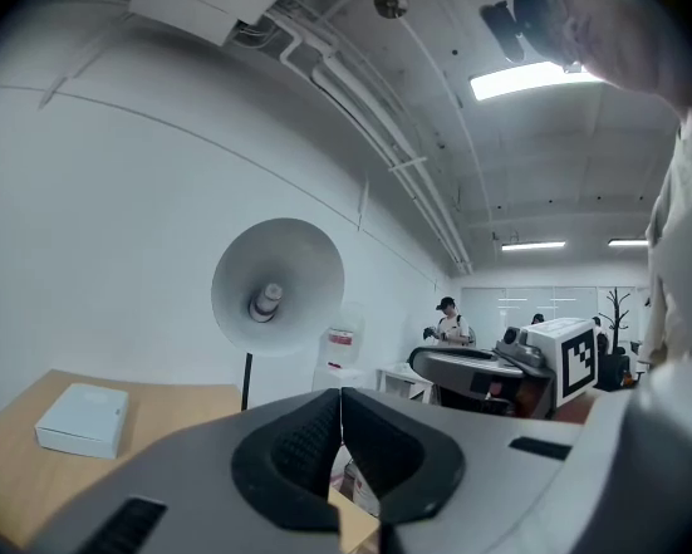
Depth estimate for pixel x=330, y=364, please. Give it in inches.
51.5 in
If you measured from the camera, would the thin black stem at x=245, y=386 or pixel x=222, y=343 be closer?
the thin black stem at x=245, y=386
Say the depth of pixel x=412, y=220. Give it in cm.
286.8 cm
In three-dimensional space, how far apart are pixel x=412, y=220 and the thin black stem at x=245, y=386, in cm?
305.7 cm
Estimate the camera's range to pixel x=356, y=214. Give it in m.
1.834 m
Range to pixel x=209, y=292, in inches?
34.3 in
